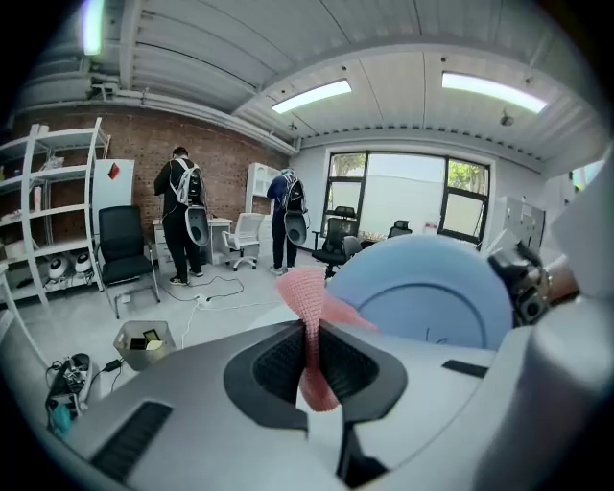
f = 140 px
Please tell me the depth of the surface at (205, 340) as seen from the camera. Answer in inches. 32.7 in
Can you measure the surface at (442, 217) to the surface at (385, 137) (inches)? 73.5 in
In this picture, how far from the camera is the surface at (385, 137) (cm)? 218.3 cm
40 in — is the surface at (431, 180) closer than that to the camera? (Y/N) N
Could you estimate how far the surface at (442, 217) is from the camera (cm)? 214.1 cm
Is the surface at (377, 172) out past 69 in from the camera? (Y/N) Y
